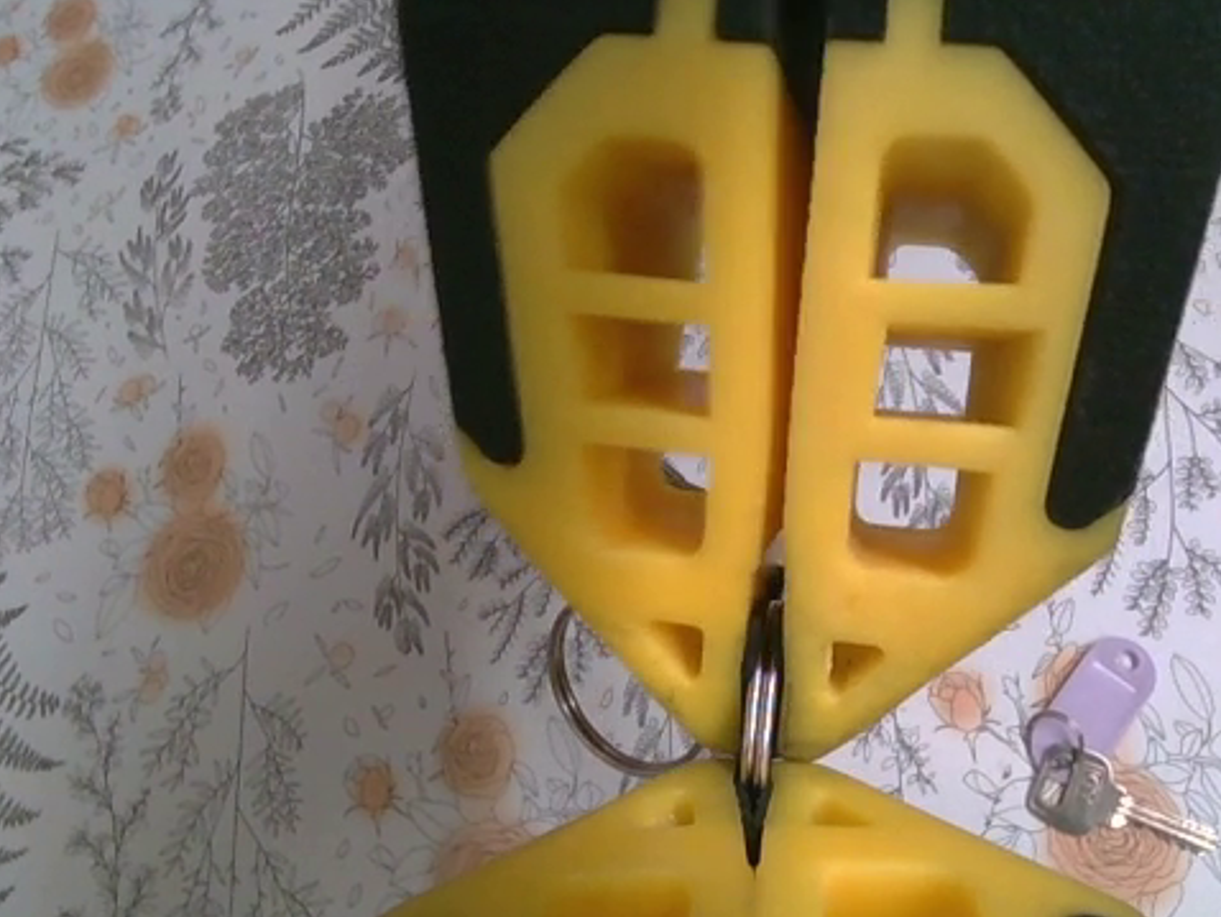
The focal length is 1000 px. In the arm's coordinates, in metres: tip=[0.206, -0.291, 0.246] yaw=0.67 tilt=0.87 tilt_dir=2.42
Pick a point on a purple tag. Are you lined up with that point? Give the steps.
Purple tag: pixel (1097, 703)
Going straight down, the gripper lands at: (908, 847)
Offset right in the picture ≈ 0.059 m
Offset up in the picture ≈ 0.040 m
Picture right, in the arm's axes = (cos(yaw), sin(yaw)) = (cos(0.67), sin(0.67)) = (0.784, 0.621)
Picture up, in the arm's axes = (-sin(yaw), cos(yaw)) = (-0.621, 0.784)
Move = offset right · picture right + offset up · picture up = 0.059 · (0.784, 0.621) + 0.040 · (-0.621, 0.784) = (0.021, 0.068) m
Goal = tip + move = (0.206, -0.291) + (0.021, 0.068) = (0.227, -0.223) m
Distance to move = √(0.021² + 0.068²) = 0.071 m
Lined up (within 0.02 m)? 0.071 ≥ 0.02, so no
